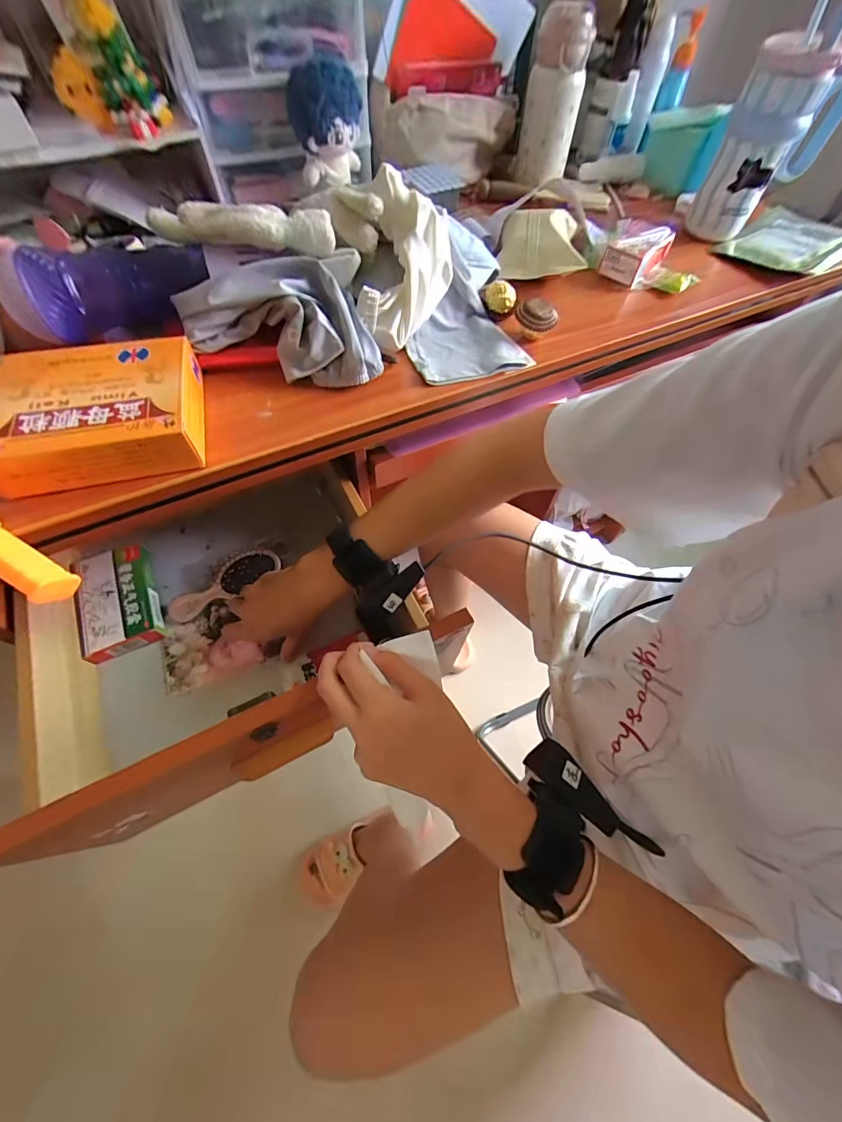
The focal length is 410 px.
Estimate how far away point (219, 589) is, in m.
0.473
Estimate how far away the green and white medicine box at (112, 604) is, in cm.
47.3
